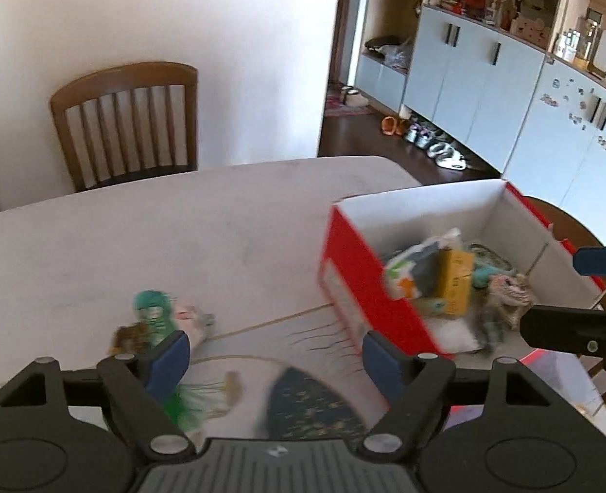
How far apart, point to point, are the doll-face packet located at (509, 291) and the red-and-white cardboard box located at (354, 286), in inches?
Somewhere around 7.3 inches.
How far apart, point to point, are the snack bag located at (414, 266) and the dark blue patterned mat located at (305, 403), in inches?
Somewhere around 7.1 inches.
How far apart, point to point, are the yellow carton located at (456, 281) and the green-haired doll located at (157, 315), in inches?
Somewhere around 11.9 inches.
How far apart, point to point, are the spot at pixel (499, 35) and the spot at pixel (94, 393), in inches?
Somewhere around 88.4 inches.
